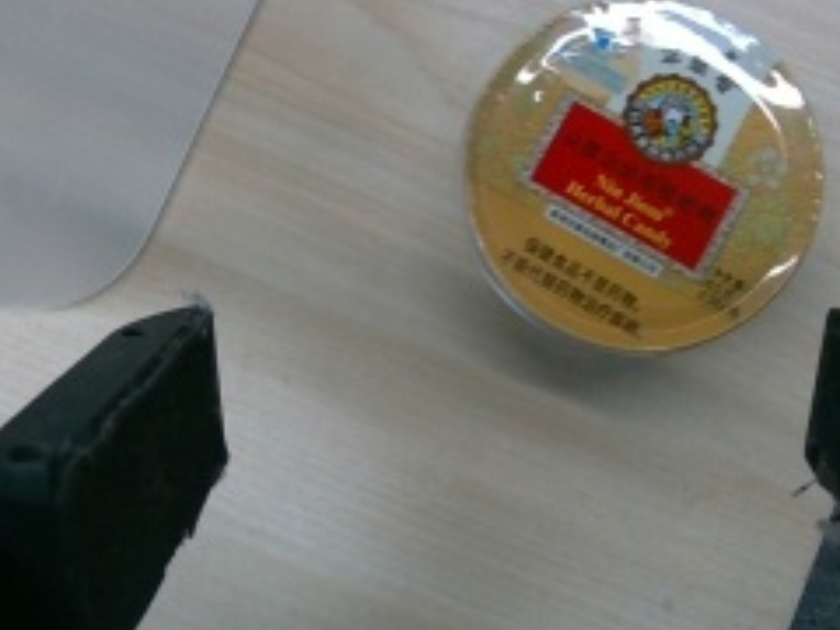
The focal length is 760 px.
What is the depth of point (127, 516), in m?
0.073
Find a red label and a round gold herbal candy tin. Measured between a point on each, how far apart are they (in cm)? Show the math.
Red label: pixel (666, 204), depth ≈ 14.7 cm
Round gold herbal candy tin: pixel (645, 152), depth ≈ 14.7 cm
Difference in the image plane ≈ 1.1 cm
Depth difference = 14.7 - 14.7 = 0.0 cm
Straight-line distance = sqrt(difference in the image plane^2 + depth difference^2) = sqrt(1.1^2 + 0.0^2) = 1.1 cm
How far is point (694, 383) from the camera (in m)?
0.168
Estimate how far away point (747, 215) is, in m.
0.146
